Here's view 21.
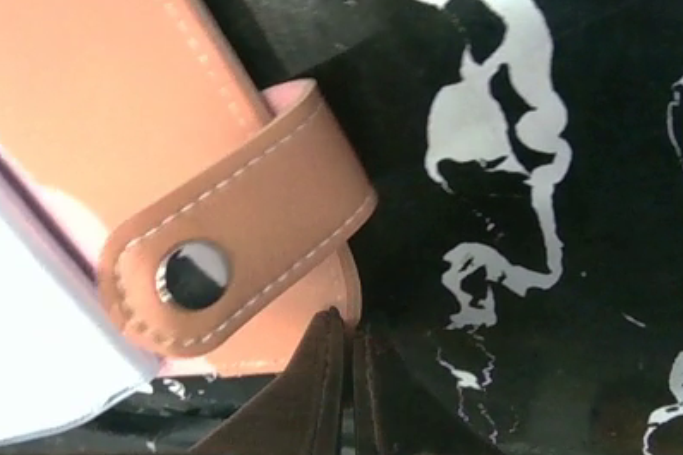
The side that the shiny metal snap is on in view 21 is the left.
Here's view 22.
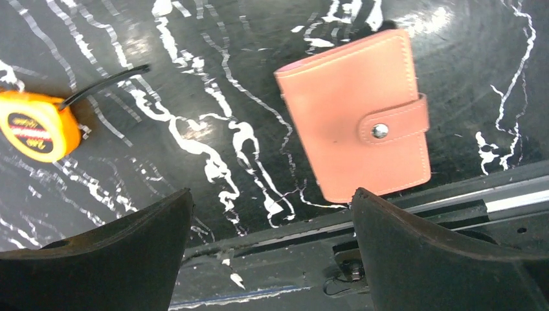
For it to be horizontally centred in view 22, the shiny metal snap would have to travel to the left.
